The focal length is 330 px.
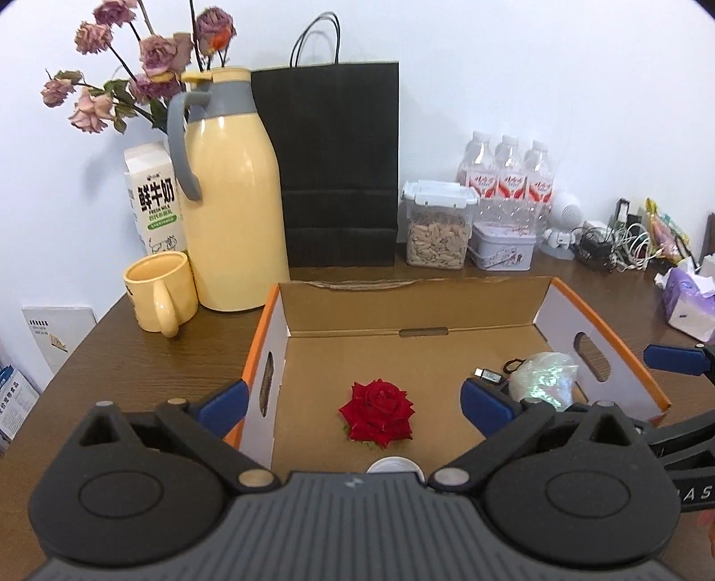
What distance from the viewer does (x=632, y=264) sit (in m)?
0.552

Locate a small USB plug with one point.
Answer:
(489, 374)

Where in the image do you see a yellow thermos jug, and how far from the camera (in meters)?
(233, 197), 0.358 meters

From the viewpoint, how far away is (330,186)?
489 millimetres

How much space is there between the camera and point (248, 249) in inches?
15.54

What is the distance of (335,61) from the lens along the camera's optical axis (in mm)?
446

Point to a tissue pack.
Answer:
(687, 298)

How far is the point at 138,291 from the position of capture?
34.6 centimetres

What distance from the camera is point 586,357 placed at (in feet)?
0.941

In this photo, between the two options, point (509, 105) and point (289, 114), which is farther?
point (509, 105)

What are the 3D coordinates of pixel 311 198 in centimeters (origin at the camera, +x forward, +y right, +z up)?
(49.7, -6.8, 15.5)

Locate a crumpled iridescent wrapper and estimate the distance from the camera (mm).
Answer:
(542, 377), 224 mm

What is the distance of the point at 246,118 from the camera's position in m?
0.342

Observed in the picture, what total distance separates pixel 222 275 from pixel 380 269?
25.0cm

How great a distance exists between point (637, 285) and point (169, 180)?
0.864 metres

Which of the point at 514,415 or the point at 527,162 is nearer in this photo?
the point at 514,415

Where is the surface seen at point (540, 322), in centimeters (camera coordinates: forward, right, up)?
(37.2, 23.1, -3.0)

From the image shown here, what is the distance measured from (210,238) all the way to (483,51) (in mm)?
565

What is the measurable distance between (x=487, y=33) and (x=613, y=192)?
0.454 metres

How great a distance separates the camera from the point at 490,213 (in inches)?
22.00

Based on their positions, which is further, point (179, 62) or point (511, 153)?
point (511, 153)

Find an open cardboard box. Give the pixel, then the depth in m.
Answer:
[416, 308], 0.365 m
